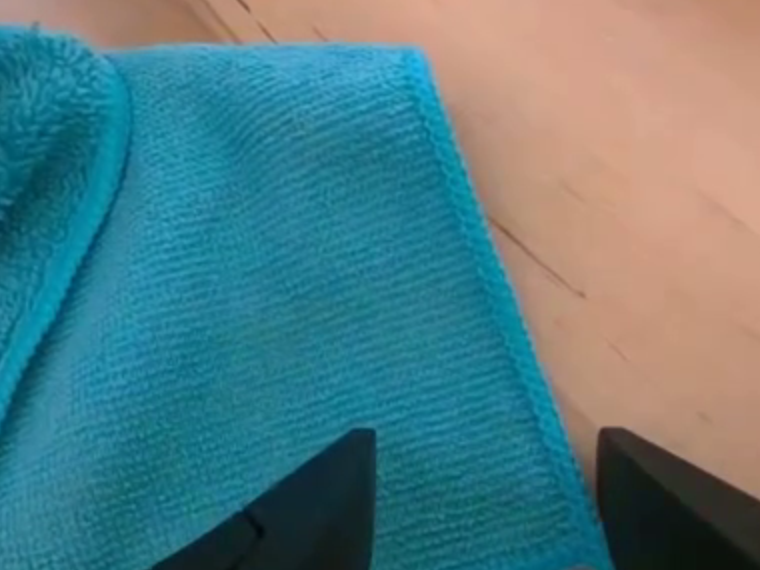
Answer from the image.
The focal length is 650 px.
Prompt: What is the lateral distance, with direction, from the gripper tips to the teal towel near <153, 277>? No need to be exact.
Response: left 0.07 meters

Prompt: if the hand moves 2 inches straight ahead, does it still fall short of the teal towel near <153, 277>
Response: no

